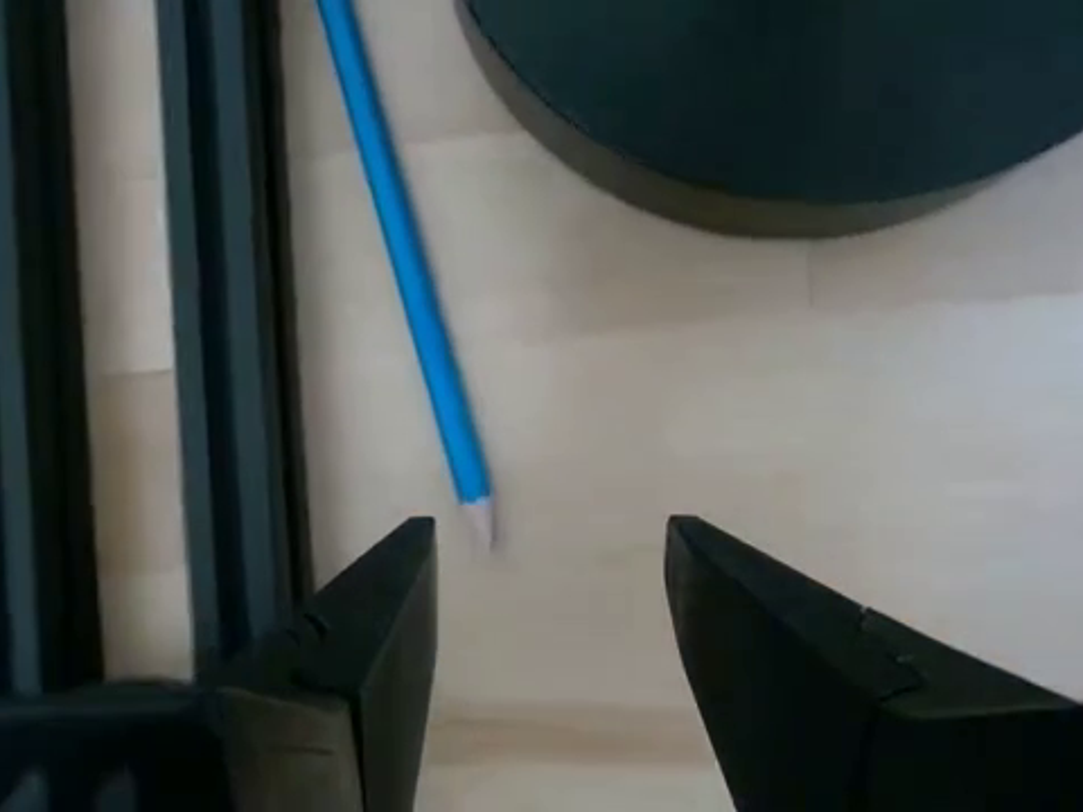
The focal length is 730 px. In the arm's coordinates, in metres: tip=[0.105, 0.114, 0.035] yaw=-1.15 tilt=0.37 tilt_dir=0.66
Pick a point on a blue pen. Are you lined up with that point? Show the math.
Blue pen: at (468, 452)
Spot straight below the gripper: (554, 500)
Offset right in the image ≈ -0.019 m
Offset up in the image ≈ 0.011 m
Image right, in the arm's axes = (cos(yaw), sin(yaw)) = (cos(-1.15), sin(-1.15)) = (0.408, -0.913)
Image up, in the arm's axes = (-sin(yaw), cos(yaw)) = (0.913, 0.408)
Move = offset right * image right + offset up * image up = -0.019 * (0.408, -0.913) + 0.011 * (0.913, 0.408) = (0.002, 0.022) m
Goal = tip + move = (0.105, 0.114) + (0.002, 0.022) = (0.107, 0.136) m
Length of the move = sqrt(0.002^2 + 0.022^2) = 0.022 m
Lined up (within 0.02 m)? 0.022 >= 0.02, so no
